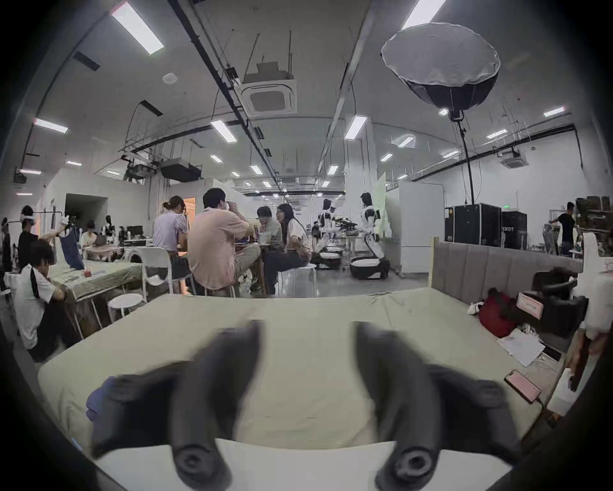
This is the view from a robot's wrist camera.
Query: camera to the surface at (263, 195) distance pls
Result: 799 cm
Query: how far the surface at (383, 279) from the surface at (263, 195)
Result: 669 cm
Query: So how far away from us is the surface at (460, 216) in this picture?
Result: 327 cm
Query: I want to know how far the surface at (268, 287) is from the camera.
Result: 213 cm
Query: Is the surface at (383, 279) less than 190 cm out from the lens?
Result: no
